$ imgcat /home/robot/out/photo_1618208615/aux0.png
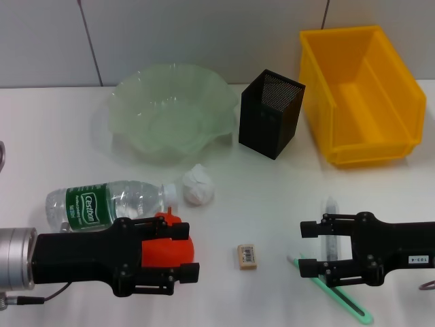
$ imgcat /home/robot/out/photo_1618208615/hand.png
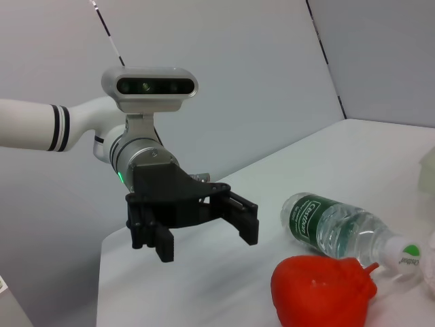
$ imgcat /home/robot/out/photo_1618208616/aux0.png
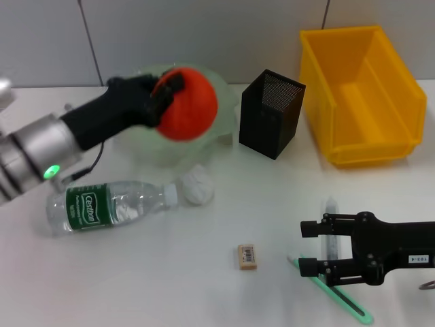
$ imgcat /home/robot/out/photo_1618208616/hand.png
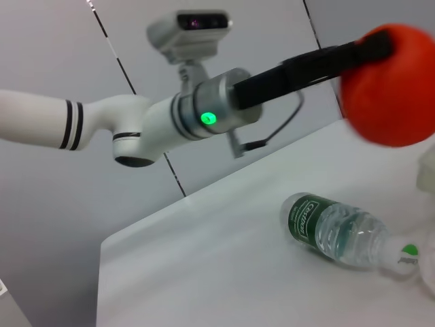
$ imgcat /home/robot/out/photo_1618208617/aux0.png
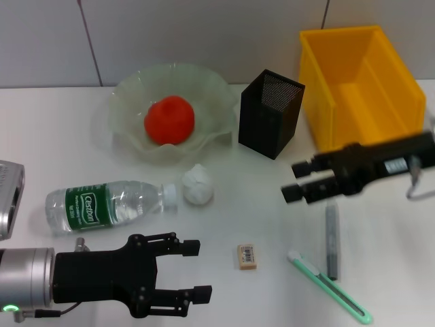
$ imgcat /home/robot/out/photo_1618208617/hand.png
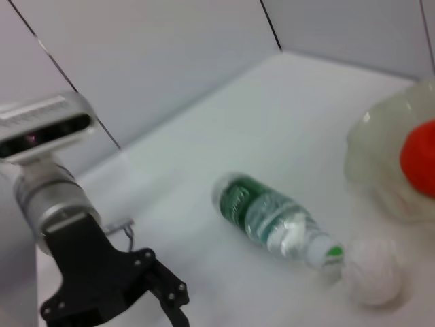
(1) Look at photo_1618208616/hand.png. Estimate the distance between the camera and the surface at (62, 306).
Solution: Around 33.7 inches
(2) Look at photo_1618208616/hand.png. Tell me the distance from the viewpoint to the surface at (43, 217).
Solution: Around 32.0 inches
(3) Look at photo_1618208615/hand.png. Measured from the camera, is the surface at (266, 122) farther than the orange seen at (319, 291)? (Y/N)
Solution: Y
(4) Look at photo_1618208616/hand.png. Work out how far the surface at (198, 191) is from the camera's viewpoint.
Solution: Around 34.3 inches
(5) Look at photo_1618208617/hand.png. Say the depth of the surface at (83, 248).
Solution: Around 13.2 inches
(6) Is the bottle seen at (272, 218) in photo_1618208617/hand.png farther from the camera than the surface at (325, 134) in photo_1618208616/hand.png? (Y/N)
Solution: N
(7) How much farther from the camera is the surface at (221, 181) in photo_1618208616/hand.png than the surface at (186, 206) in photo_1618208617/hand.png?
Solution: 11.6 inches
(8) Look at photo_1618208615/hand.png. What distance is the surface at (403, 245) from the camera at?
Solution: Around 14.2 inches
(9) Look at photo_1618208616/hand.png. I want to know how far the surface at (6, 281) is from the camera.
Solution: Around 32.2 inches
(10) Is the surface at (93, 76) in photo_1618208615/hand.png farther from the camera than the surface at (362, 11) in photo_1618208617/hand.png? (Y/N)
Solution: Y
